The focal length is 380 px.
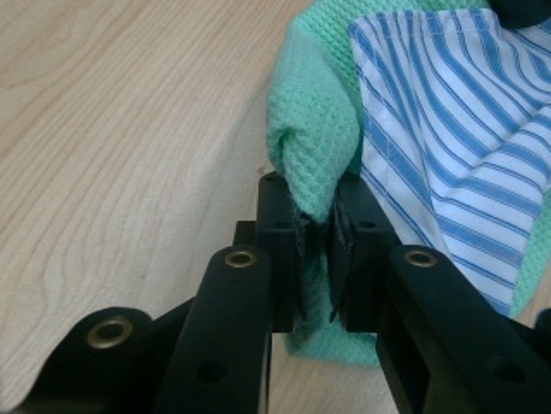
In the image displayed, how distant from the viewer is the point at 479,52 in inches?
4.88

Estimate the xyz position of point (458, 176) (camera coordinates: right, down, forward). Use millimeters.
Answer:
(59, -10, 119)

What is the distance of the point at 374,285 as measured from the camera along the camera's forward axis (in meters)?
0.078

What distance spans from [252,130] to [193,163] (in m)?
0.029

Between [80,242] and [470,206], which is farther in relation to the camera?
[80,242]

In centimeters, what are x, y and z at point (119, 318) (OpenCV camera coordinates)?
(-2.6, 1.8, 6.2)

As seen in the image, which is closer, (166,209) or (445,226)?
(445,226)

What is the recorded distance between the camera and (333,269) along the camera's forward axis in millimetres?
89

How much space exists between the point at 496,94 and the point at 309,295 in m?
0.095

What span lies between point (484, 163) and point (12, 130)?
0.189m

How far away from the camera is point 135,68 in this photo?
0.575 feet

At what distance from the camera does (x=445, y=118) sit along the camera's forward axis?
0.403 feet

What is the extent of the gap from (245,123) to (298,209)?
81 mm

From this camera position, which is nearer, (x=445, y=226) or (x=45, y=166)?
(x=445, y=226)

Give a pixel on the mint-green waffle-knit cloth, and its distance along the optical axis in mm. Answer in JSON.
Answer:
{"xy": [305, 130], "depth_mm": 94}

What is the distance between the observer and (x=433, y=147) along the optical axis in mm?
121

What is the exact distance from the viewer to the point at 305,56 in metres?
0.110

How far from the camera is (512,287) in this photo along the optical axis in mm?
113
